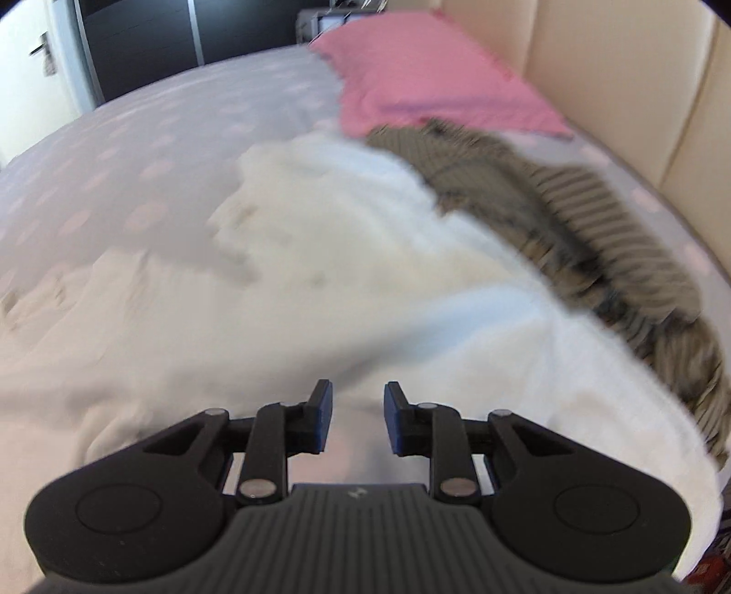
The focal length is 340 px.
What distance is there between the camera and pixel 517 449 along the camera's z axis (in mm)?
68

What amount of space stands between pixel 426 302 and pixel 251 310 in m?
0.16

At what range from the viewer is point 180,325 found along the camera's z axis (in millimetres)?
308

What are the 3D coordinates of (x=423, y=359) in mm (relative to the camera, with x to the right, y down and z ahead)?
(51, 40, 270)

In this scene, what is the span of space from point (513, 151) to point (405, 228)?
272 millimetres

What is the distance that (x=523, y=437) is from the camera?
77 millimetres

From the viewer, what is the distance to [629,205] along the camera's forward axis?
44.3 centimetres

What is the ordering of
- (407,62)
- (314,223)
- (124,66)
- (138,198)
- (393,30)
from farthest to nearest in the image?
(124,66)
(393,30)
(407,62)
(138,198)
(314,223)

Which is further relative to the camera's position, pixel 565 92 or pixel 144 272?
pixel 565 92

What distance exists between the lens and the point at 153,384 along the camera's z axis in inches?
10.44

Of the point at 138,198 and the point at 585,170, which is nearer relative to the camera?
the point at 585,170

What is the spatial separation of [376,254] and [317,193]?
13.0 cm

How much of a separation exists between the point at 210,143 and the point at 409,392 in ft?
1.90

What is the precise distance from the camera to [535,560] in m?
0.04

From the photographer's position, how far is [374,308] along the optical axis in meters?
0.29

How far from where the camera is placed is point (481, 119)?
1.808 feet

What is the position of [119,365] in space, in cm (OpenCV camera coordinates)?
(-24.1, 5.6, 27.8)

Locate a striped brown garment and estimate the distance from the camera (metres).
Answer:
[571,218], 0.262 metres
